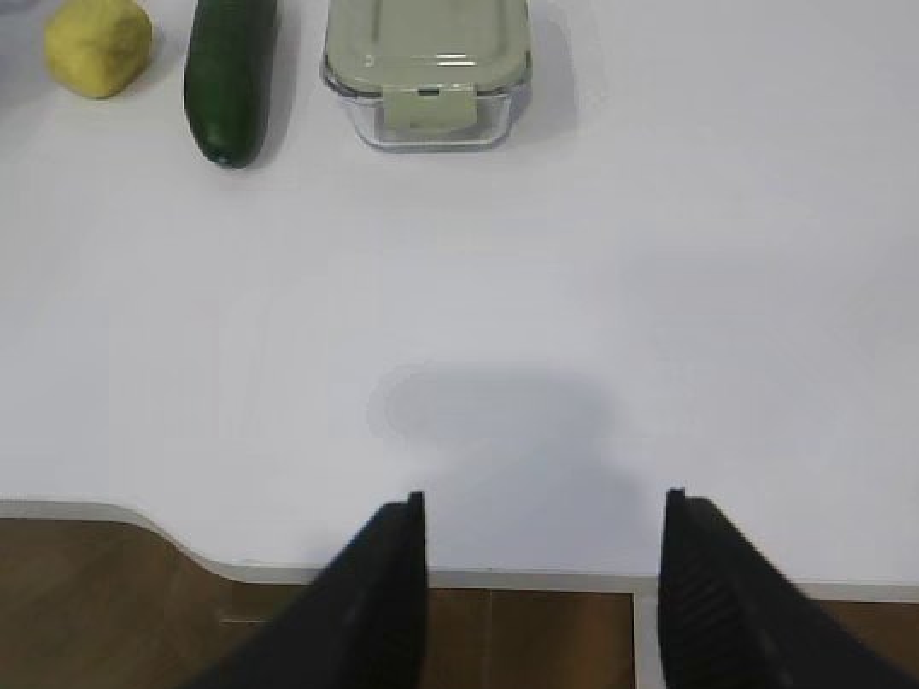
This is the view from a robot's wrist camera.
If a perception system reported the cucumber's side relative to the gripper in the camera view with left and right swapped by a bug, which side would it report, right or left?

right

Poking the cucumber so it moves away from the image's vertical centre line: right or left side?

right

